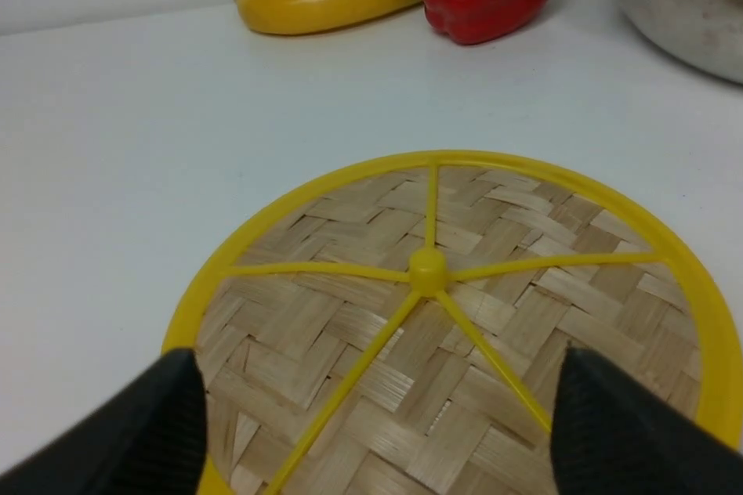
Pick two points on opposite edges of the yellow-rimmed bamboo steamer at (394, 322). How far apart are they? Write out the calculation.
Real size ≈ 21.8 cm
Opposite edges: (170, 325), (731, 320)
Size in the image = sqrt((731 - 170)^2 + (325 - 320)^2) = 561 px
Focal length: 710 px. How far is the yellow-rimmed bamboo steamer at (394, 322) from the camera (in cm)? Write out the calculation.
Depth = focal length * real size / size in the image = 710 * 21.8 / 561 = 27.6 cm
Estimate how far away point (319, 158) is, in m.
0.371
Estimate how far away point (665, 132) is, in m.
0.357
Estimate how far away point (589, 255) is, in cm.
28.4
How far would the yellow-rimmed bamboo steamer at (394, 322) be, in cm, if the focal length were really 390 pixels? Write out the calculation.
Depth = focal length * real size / size in the image = 390 * 21.8 / 561 = 15.2 cm
